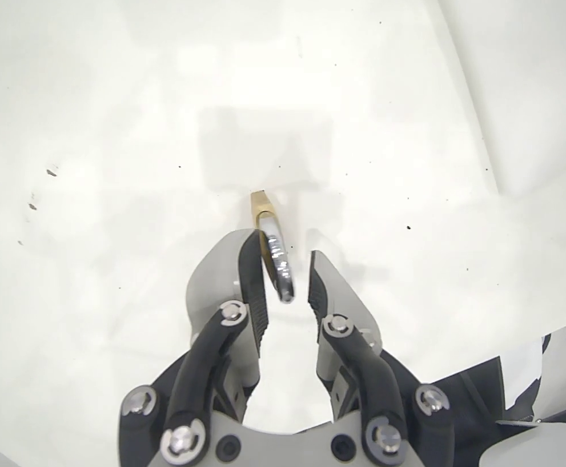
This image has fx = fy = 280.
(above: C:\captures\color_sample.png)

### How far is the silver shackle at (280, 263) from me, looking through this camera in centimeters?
10.0cm

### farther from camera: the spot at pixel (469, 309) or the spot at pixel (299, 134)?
The spot at pixel (469, 309)

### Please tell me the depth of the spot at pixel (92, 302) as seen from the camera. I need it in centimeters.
17.3cm

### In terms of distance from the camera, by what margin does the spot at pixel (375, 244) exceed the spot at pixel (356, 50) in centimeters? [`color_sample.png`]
3.6cm

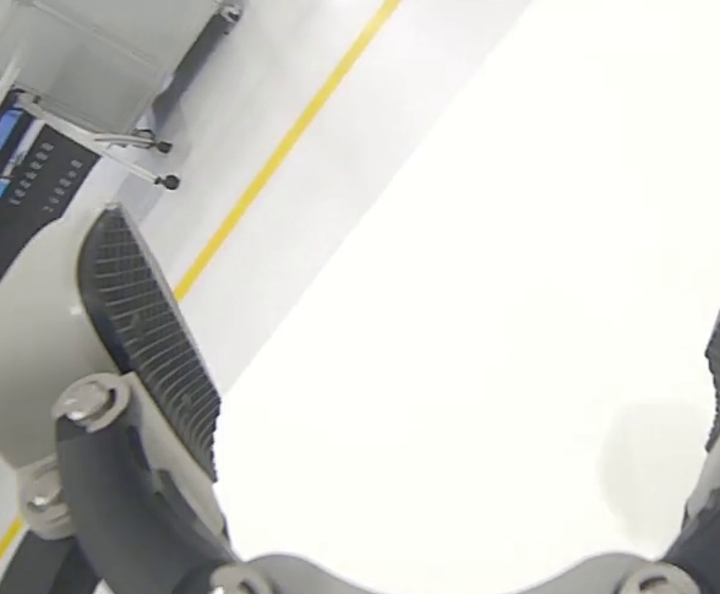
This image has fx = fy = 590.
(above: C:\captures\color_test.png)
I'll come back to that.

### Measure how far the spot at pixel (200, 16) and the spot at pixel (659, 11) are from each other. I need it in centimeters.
312.4cm

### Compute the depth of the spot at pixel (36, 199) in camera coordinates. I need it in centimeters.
283.4cm

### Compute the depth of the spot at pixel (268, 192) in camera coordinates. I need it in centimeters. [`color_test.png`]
212.3cm

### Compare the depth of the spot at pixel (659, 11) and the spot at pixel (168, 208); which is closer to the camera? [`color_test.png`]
The spot at pixel (659, 11)

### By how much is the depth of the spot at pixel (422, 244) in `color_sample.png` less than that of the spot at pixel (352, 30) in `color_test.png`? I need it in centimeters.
188.9cm

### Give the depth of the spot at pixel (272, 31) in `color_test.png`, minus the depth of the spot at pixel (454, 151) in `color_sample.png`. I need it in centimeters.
243.3cm

